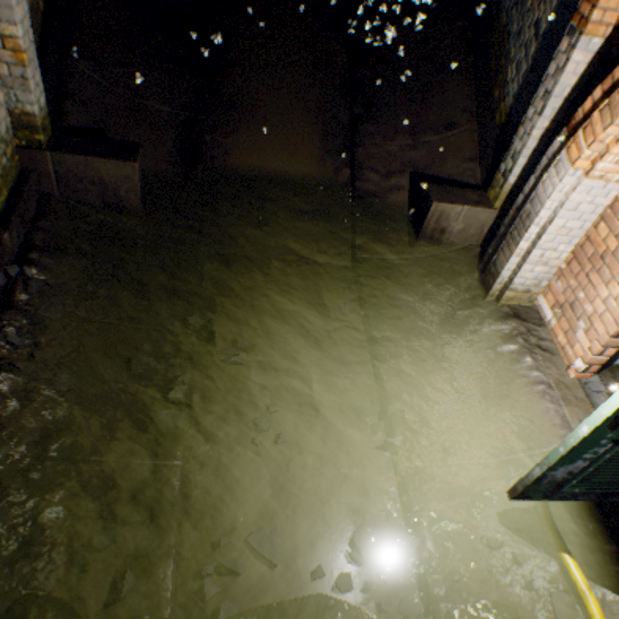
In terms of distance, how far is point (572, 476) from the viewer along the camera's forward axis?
312cm

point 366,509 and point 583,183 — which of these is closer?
point 366,509

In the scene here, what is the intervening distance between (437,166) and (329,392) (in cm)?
312

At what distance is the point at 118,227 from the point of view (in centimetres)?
500

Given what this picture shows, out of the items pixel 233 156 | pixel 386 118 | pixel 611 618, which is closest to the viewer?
pixel 611 618

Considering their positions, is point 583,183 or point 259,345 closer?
point 583,183

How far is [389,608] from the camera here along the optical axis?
10.2 feet

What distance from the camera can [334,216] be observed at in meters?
5.78

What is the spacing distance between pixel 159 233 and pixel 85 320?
1391mm

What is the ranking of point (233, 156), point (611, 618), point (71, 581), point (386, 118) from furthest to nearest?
point (386, 118) > point (233, 156) > point (611, 618) > point (71, 581)

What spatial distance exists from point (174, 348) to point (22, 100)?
2.22m

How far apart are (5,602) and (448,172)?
5563 mm

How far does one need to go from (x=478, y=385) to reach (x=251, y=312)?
85.8 inches

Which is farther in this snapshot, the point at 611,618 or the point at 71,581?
the point at 611,618

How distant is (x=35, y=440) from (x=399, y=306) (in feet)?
11.1

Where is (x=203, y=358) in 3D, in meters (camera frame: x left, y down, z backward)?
(0.91, 0.44, -4.33)

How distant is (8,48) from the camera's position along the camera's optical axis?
3939 millimetres

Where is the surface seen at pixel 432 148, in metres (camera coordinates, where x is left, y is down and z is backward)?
(-1.41, -1.79, -6.04)

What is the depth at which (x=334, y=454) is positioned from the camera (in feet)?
12.7

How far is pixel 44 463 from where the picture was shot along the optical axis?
10.4 feet

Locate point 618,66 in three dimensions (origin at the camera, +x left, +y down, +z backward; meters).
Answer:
(-2.14, -1.65, -3.69)

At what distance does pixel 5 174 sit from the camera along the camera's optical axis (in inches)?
164

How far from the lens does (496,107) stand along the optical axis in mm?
5849
